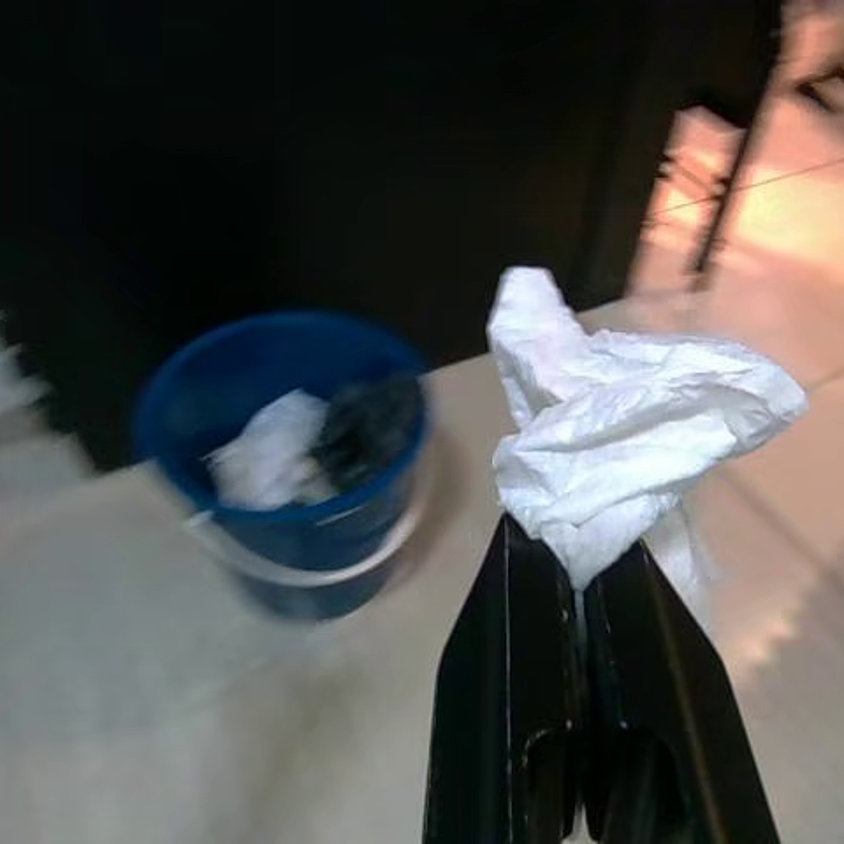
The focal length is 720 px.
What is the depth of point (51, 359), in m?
0.818
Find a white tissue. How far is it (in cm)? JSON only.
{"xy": [262, 470], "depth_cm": 83.2}
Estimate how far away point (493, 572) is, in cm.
8.1
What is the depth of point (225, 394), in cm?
86.8
